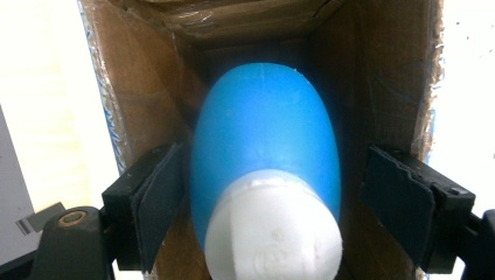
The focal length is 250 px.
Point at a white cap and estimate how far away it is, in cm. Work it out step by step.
Position in the image: (273, 239)
Edge pixels: (209, 224), (336, 224)
Apparent span = 336 − 209 = 127 px
Real span ≈ 2.6 cm
Depth = focal length × real span ÷ apparent span = 250 × 2.6 ÷ 127 = 5.1 cm
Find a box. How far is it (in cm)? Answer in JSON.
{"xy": [167, 43], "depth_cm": 13.0}
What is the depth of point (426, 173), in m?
0.066
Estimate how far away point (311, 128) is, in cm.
7.4
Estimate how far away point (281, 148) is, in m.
0.068
